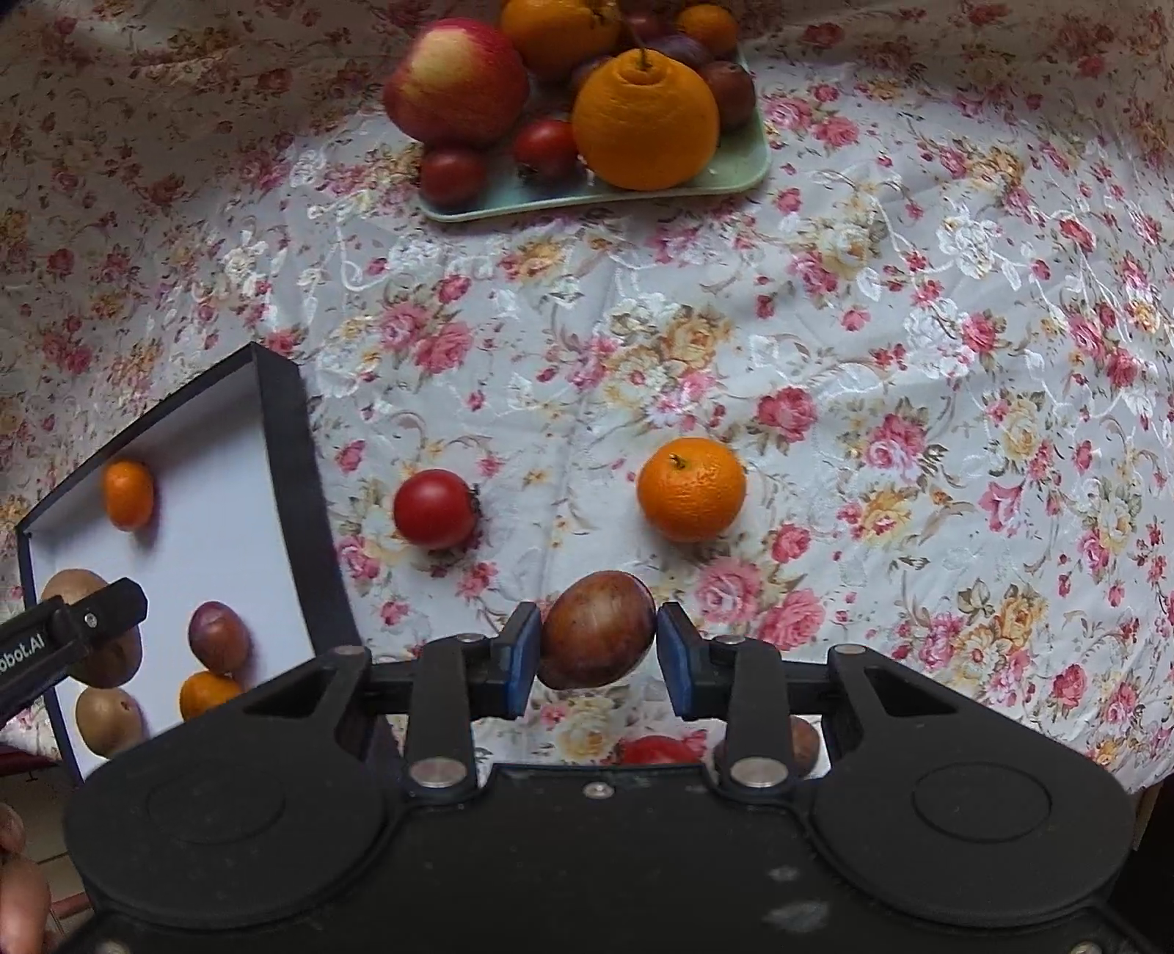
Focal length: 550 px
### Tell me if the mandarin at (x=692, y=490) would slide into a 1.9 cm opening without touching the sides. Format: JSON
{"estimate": false}

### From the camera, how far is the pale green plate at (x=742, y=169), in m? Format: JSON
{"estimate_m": 0.236}

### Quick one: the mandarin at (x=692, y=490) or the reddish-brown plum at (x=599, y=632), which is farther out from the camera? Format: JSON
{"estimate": "mandarin"}

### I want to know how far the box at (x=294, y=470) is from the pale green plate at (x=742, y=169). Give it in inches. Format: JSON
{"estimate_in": 10.2}

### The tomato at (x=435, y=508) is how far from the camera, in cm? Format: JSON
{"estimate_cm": 20.9}

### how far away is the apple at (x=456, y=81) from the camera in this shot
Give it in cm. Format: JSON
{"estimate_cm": 19.8}

